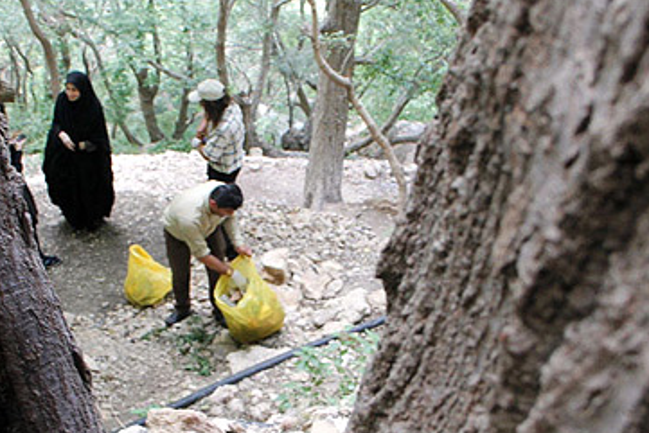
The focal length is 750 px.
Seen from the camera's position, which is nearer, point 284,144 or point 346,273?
point 346,273

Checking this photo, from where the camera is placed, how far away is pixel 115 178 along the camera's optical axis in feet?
31.2

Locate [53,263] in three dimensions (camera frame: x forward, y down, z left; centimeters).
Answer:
(700, 44, 260)

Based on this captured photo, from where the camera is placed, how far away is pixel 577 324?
591 millimetres

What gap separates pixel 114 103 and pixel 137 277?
971 centimetres

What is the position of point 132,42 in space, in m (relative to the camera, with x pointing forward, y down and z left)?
(13.82, -3.19, 3.54)

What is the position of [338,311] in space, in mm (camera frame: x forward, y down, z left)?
(6160, 788, -113)

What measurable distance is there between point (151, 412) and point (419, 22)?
24.6 feet

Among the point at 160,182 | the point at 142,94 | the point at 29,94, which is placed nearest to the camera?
the point at 160,182

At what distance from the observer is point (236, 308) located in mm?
5414

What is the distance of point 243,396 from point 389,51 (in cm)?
636

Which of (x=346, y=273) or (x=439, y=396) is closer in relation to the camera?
(x=439, y=396)

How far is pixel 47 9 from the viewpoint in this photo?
539 inches

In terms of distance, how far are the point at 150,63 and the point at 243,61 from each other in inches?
119

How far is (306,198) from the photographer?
915cm

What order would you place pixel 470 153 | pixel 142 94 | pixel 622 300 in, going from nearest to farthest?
pixel 622 300, pixel 470 153, pixel 142 94

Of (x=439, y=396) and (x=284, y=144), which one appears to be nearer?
(x=439, y=396)

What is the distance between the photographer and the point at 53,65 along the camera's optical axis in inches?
484

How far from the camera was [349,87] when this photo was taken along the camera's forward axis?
4.37 metres

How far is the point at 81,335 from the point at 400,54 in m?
5.97

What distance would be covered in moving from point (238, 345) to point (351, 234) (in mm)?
2552

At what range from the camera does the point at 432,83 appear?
9.76 m

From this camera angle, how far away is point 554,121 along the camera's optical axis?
607 mm
